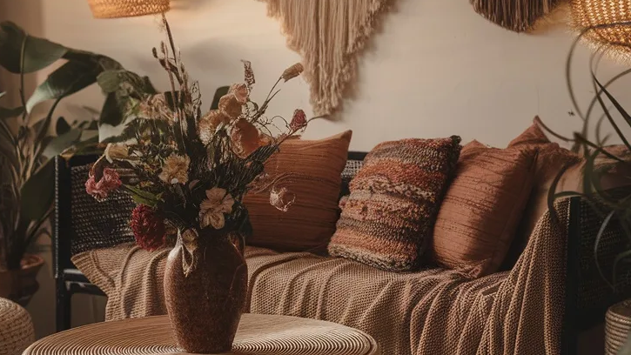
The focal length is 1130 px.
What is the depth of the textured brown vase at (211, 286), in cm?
242.6
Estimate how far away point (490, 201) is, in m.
3.266
